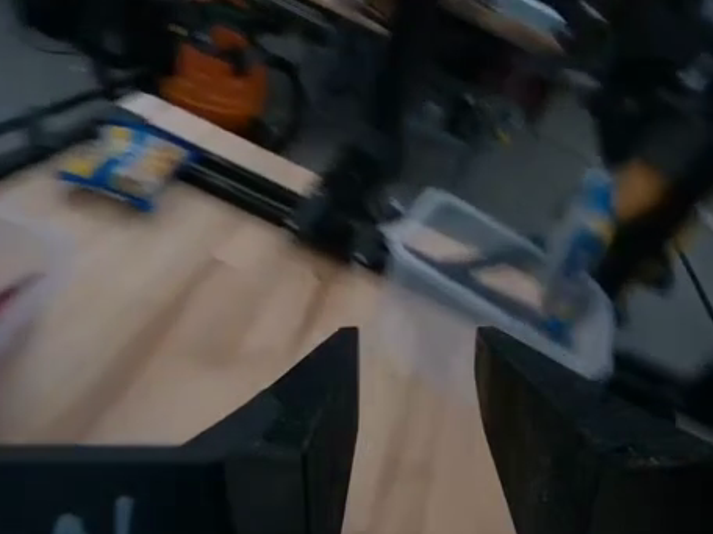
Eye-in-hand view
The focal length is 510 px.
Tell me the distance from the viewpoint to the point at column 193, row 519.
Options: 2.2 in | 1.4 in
1.4 in

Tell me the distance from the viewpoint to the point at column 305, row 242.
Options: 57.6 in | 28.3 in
28.3 in

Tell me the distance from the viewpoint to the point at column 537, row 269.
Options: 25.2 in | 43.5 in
25.2 in

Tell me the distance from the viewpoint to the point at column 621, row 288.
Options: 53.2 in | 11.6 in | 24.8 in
24.8 in

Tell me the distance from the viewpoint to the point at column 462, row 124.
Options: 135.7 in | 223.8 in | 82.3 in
135.7 in

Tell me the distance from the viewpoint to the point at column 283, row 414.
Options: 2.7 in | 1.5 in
2.7 in

